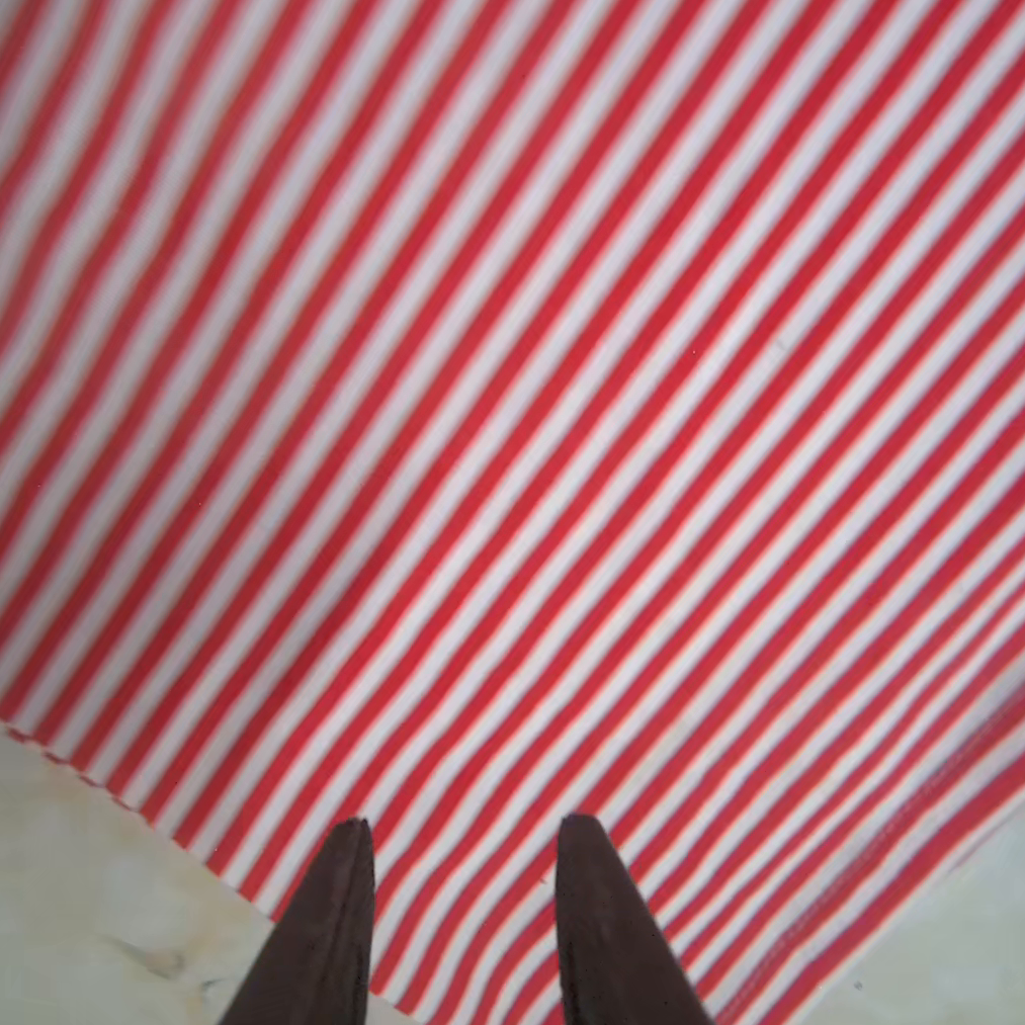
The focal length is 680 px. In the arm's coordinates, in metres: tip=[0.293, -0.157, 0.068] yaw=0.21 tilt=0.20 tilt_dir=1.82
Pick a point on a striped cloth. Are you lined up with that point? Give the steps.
Striped cloth: at (476, 366)
Going straight down, the gripper lands at: (445, 647)
Offset right in the image ≈ 0.006 m
Offset up in the image ≈ 0.059 m
Image right, in the arm's axes = (cos(yaw), sin(yaw)) = (cos(0.21), sin(0.21)) = (0.978, 0.208)
Image up, in the arm's axes = (-sin(yaw), cos(yaw)) = (-0.208, 0.978)
Move = offset right × image right + offset up × image up = 0.006 × (0.978, 0.208) + 0.059 × (-0.208, 0.978) = (-0.006, 0.059) m
New position = tip + move = (0.293, -0.157) + (-0.006, 0.059) = (0.287, -0.098) m
Distance to move = √((-0.006)² + 0.059²) = 0.059 m
Lined up (within 0.02 m)? 0.059 ≥ 0.02, so no
